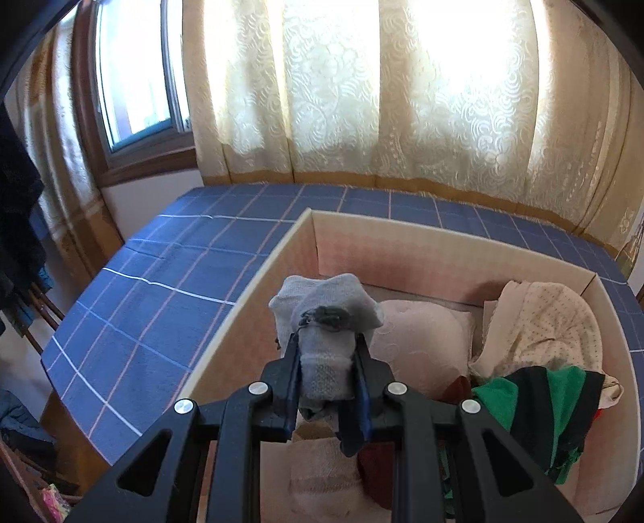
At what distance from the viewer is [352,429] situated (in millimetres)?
85

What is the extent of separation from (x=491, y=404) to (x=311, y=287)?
134 mm

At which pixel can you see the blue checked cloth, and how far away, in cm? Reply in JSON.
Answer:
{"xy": [169, 281], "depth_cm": 30.3}

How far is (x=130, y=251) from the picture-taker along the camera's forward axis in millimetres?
370

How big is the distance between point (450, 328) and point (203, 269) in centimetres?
30.9

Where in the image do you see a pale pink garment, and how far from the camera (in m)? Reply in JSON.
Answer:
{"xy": [423, 334], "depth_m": 0.157}

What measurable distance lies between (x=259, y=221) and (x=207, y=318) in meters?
0.200

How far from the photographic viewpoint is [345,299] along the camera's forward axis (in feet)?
0.331

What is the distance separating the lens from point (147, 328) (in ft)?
0.803

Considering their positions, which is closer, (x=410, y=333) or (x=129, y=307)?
(x=410, y=333)

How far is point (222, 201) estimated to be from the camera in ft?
1.558

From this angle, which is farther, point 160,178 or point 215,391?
point 160,178

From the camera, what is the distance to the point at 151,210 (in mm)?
737

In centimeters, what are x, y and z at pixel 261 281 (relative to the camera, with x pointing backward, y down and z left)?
(-17.7, 0.3, 4.7)

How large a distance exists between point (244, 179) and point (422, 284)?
1.545 ft

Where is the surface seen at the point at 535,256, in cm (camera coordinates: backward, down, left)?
(-18.4, -2.2, -21.3)

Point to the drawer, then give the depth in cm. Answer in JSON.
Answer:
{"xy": [455, 241], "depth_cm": 21.1}

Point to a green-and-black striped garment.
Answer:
[539,406]

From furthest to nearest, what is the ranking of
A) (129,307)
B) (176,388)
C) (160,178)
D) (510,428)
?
(160,178) > (129,307) > (176,388) > (510,428)

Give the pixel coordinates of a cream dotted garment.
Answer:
(543, 322)

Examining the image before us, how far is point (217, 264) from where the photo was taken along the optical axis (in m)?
0.324

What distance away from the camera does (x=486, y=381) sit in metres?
0.144
